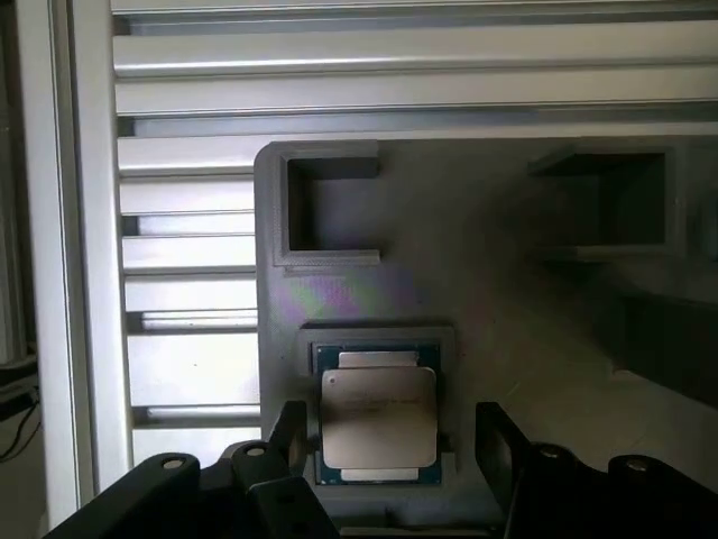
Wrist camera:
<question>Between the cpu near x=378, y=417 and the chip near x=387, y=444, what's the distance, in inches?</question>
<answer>My estimate is 0.4 in.</answer>
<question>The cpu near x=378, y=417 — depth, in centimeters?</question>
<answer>It's about 15.7 cm away.</answer>
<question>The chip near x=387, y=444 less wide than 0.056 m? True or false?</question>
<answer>true</answer>
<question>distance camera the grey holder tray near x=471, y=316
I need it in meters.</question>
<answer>Around 0.171 m.</answer>
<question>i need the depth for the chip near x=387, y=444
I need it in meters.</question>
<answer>It's roughly 0.158 m from the lens.</answer>
